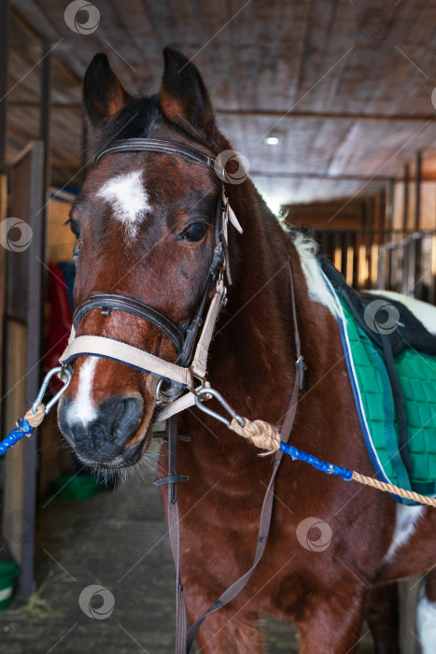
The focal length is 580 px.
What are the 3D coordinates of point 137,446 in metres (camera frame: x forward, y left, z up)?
(1.18, 0.16, -0.24)

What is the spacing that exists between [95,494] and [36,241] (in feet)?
9.29

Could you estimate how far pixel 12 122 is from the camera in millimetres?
7430

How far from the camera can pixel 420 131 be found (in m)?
7.07

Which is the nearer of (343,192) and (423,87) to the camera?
(423,87)

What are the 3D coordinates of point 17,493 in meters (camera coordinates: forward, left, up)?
(3.41, 1.19, -0.99)

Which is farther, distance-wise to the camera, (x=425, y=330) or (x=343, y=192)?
(x=343, y=192)

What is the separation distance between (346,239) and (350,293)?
4818 mm

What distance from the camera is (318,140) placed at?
7.75m

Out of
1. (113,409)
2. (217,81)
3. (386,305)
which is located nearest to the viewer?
(113,409)

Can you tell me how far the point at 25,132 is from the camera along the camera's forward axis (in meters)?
7.95

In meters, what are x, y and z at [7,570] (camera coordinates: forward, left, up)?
(3.27, 1.19, -1.38)

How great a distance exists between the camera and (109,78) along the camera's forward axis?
1533 millimetres

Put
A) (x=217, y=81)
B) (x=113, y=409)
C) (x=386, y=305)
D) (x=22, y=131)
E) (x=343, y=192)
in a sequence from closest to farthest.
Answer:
(x=113, y=409) < (x=386, y=305) < (x=217, y=81) < (x=22, y=131) < (x=343, y=192)

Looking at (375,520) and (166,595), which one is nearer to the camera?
(375,520)

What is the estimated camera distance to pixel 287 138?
25.3ft

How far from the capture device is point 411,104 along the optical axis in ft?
20.6

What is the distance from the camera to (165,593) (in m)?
3.51

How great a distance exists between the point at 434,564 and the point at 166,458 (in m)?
1.12

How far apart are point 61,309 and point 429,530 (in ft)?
11.6

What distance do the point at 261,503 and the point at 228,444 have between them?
0.20 metres

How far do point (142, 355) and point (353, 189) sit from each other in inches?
417

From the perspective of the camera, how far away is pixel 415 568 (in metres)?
2.05
